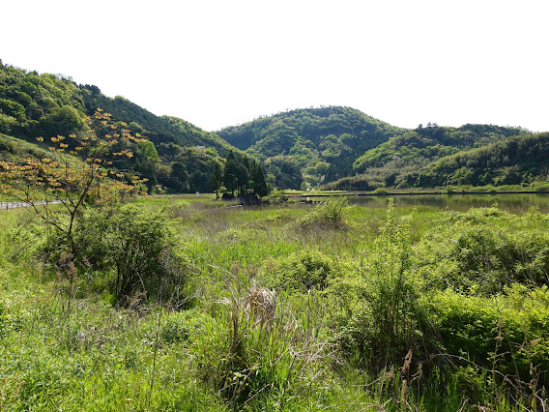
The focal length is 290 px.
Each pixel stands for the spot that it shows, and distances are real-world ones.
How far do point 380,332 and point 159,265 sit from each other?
16.2ft

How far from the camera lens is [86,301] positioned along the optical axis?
5248 mm

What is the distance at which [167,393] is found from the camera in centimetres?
247

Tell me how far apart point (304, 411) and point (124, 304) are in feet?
15.8

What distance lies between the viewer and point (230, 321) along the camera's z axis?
2834 millimetres

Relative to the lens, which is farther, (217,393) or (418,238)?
(418,238)

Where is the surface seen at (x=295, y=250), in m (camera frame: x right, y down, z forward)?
(0.63, 1.38, 9.12)

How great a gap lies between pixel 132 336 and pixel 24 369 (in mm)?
1247

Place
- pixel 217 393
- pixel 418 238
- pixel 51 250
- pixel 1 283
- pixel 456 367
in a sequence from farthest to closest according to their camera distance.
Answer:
pixel 418 238, pixel 51 250, pixel 1 283, pixel 456 367, pixel 217 393

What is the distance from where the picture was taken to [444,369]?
3359 millimetres

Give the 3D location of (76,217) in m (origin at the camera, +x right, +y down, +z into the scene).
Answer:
(-6.65, 0.38, 9.48)

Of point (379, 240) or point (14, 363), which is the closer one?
point (14, 363)

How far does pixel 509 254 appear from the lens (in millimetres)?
5940

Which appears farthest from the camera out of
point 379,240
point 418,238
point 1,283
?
point 418,238

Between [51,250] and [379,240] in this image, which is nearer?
[379,240]

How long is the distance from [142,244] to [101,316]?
7.33 feet

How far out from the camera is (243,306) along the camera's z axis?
307 cm

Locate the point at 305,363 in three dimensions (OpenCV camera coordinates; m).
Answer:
(0.29, 1.46, 2.72)

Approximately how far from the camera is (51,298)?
16.8 feet

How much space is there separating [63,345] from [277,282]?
3561 mm

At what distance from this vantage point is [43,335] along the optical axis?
3671 millimetres

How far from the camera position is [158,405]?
7.57ft

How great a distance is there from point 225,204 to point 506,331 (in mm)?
32878
